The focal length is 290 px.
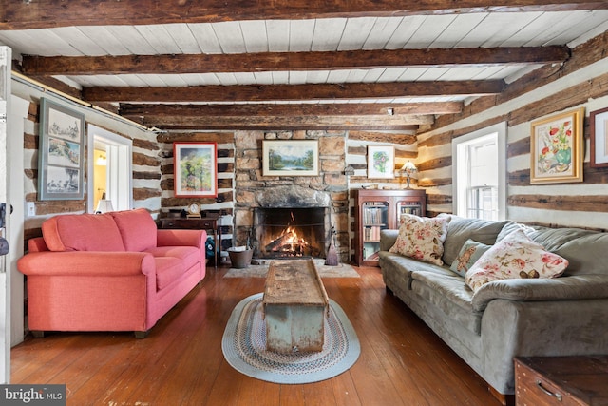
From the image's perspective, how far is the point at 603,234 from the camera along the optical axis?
203 centimetres

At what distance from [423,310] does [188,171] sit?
4147 mm

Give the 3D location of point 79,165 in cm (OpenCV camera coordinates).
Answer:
(-240, -40, 315)

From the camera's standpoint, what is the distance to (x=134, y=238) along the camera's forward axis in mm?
3346

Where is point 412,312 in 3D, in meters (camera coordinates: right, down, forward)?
(1.10, 1.10, 2.97)

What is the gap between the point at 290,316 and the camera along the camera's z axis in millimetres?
2150

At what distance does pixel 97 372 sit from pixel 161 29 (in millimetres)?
2424

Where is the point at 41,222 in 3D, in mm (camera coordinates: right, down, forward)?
(-2402, 174, 2691)

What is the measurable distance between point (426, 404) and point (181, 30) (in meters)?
2.92

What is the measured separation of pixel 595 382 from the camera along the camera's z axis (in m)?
1.31

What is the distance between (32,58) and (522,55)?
410cm

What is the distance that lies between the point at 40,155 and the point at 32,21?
4.47ft

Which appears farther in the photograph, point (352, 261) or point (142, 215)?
point (352, 261)

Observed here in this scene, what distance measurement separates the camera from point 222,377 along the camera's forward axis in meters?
1.91

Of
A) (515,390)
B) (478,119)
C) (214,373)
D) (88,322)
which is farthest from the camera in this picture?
(478,119)

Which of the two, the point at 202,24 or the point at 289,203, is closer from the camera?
the point at 202,24

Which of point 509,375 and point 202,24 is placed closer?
point 509,375

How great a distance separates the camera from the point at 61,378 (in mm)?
1904

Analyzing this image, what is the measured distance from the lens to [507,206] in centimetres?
315

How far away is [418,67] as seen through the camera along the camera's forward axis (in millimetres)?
2451

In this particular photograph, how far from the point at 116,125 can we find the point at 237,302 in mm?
2827

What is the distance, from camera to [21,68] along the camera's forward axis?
2488 mm

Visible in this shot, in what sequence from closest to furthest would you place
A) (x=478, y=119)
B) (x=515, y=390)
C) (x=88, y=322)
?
(x=515, y=390)
(x=88, y=322)
(x=478, y=119)
